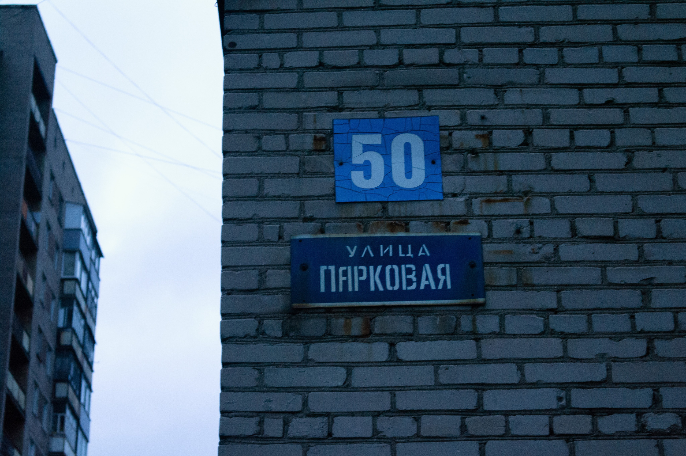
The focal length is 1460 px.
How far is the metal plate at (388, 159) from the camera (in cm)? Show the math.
Edges: (333, 159), (440, 158)
True span ~ 34.6 cm
Span in the image = sqrt((440 - 333)**2 + (159 - 158)**2) = 107 px
Depth = focal length * true span / span in the image = 1460 * 34.6 / 107 = 472.1 cm
